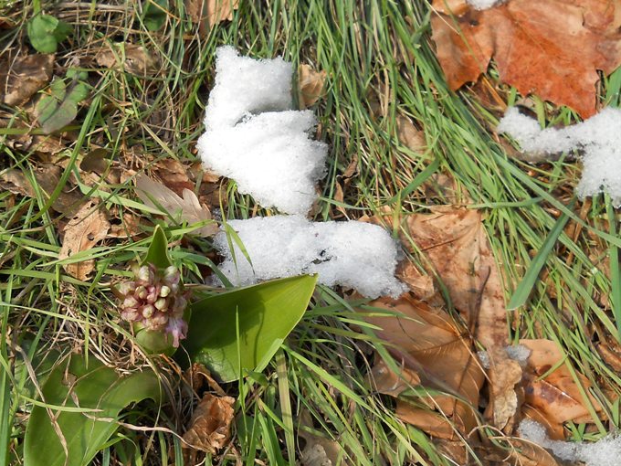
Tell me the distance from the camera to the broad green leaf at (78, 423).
20.7 inches.

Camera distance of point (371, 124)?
26.6 inches.

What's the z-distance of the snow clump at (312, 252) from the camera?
24.6 inches.

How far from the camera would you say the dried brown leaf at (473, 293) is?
25.3 inches.

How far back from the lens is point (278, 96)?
26.3 inches.

